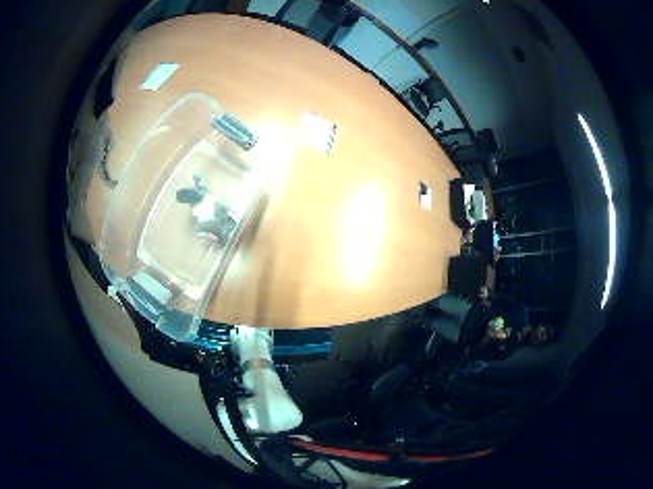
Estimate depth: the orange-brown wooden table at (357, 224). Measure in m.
0.599 meters, roughly.
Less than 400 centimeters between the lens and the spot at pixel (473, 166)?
Yes
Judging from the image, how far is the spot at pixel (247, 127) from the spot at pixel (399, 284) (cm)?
85.7 centimeters or so.
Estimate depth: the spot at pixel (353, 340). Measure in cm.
160.0 centimeters, roughly.
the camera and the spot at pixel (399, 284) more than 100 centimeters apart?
No
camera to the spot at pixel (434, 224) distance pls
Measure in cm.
91.2 centimeters or so.
